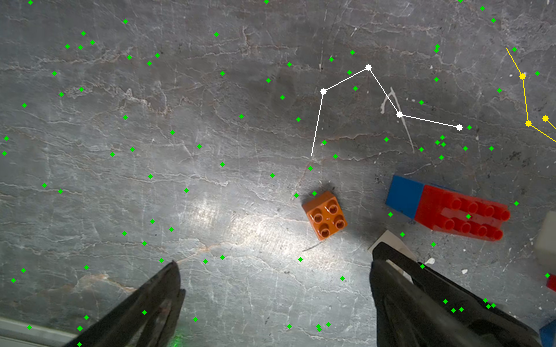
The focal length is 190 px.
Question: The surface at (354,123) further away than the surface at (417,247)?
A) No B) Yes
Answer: A

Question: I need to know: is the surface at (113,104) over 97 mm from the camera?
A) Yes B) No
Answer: A

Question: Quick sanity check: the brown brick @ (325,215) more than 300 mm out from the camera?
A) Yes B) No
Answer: B

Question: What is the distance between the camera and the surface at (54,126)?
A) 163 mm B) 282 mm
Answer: A

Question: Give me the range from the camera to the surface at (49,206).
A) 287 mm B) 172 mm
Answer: B

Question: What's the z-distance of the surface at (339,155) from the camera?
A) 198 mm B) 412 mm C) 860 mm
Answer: A

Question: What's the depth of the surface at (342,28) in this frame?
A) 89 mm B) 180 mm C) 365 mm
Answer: B

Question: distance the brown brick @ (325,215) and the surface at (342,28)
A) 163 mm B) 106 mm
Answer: A

